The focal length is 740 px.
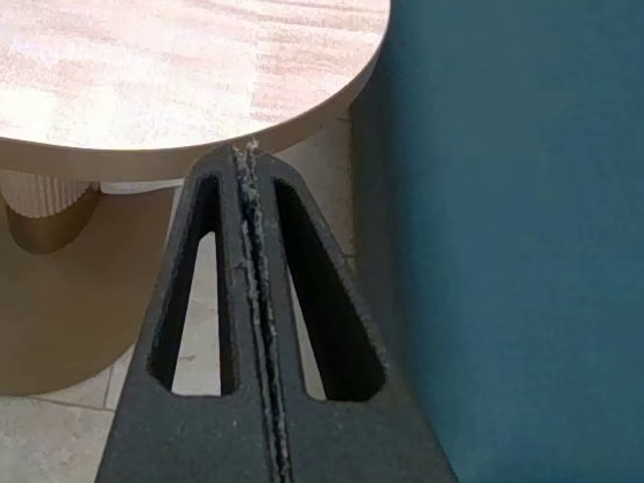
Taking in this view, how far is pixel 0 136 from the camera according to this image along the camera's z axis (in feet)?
0.935

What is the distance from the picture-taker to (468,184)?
739 millimetres

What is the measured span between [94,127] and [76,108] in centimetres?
1.5

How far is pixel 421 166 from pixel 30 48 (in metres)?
0.495

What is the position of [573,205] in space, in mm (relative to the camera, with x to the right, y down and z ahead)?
(228, -35, 747)

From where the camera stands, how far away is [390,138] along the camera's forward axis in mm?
819

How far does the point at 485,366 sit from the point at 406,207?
18.5cm

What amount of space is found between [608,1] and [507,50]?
192 mm

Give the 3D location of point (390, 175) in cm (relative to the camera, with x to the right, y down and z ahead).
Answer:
(6.6, -7.0, 79.7)

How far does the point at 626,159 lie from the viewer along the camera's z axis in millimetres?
804

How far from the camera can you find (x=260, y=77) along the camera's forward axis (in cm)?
33.0

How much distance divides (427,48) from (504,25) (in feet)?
0.372

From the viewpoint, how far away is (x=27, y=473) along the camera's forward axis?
88.1cm

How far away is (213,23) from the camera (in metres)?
0.352

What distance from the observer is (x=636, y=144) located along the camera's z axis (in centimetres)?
82.3

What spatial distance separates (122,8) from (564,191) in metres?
0.525

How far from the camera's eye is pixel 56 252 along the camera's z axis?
1.090 metres

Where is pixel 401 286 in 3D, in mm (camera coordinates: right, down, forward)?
(67, 40, 699)
